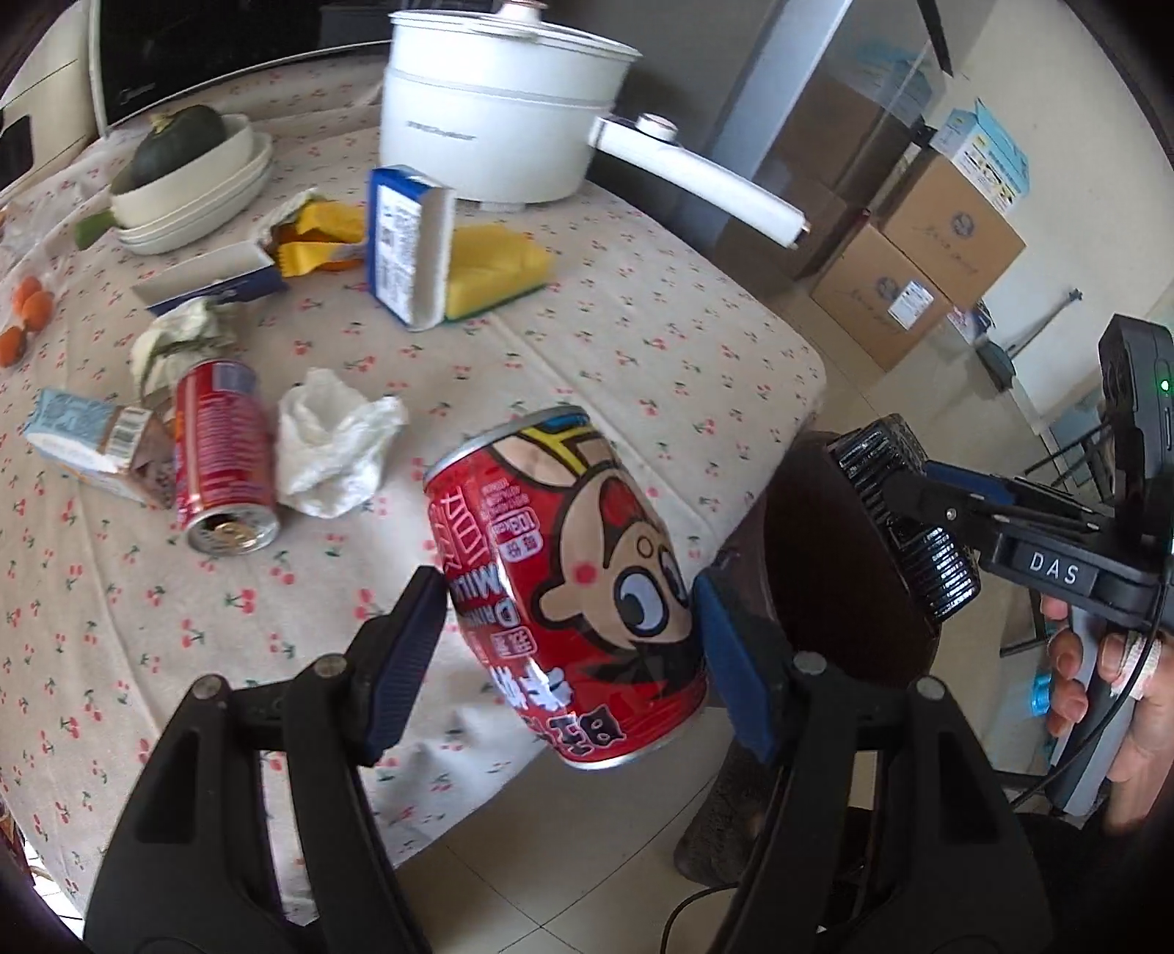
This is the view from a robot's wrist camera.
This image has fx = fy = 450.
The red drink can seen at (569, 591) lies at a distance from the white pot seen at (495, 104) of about 354 millimeters.
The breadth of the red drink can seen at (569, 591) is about 57 millimeters.
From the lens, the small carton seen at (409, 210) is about 197 millimeters away.
